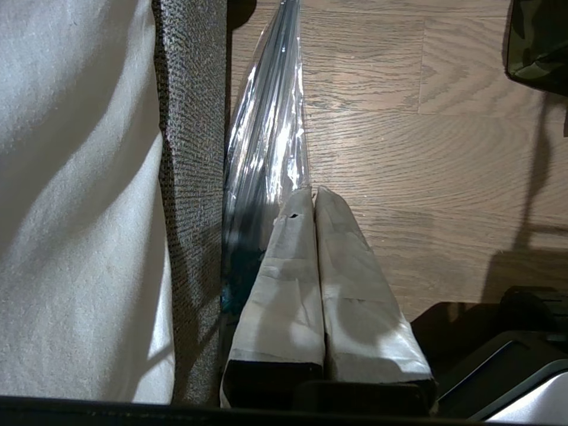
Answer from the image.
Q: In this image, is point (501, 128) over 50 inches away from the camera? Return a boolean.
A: False
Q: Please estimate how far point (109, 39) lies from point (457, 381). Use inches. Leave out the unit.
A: 16.0
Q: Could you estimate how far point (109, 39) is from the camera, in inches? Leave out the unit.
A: 6.1
